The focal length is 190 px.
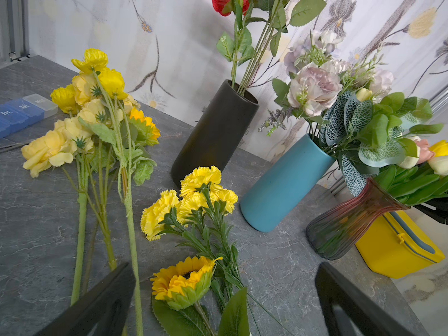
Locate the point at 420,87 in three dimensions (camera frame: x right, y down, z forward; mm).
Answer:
(695, -268, 665)

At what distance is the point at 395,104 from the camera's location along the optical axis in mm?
260

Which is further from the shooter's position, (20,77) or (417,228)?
(417,228)

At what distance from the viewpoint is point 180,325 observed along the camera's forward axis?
0.22 meters

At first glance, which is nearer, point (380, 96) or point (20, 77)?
point (380, 96)

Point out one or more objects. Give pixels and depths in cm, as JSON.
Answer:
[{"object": "ribbed vase", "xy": [350, 227], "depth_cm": 43.5}]

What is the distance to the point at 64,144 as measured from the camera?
0.844 feet

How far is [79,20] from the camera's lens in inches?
16.68

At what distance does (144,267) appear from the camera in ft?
0.83

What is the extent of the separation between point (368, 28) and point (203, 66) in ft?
1.58

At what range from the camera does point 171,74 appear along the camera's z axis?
0.52 metres

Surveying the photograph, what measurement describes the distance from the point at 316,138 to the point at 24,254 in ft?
1.40

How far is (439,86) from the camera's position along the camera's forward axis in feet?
2.20

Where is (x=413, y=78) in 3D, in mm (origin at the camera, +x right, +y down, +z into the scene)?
(648, -286, 643)

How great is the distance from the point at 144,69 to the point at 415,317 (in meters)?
0.99

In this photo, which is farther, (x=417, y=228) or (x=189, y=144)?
(x=417, y=228)

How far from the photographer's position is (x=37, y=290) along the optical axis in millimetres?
186

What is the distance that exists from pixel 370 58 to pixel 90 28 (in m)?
0.79
